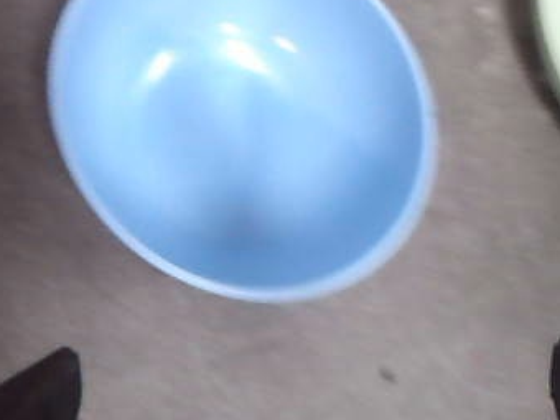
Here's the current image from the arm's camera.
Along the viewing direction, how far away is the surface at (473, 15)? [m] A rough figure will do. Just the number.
0.37
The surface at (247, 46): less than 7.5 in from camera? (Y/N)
N
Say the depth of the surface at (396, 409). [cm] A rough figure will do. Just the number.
31
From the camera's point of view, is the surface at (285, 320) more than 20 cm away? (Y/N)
Y
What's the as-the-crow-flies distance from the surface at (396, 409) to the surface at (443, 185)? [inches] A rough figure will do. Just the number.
4
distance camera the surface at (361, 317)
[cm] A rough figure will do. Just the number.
31
